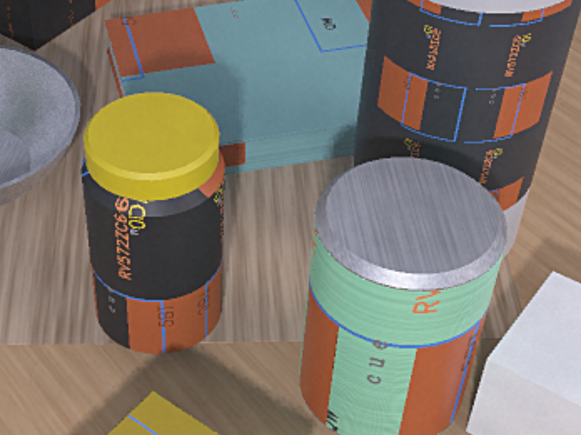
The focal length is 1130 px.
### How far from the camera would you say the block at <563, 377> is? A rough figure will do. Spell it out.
Forty-seven centimetres.

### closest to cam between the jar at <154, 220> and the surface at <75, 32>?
The jar at <154, 220>.

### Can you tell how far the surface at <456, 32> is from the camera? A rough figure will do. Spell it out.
Forty-eight centimetres.

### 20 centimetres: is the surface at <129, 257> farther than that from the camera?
Yep.

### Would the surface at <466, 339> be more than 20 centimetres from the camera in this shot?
Yep.

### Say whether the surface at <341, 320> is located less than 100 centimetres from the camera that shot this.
Yep.

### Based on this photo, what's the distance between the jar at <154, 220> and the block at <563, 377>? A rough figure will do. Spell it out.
Eighteen centimetres.

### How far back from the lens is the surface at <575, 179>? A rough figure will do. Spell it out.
Sixty-four centimetres.

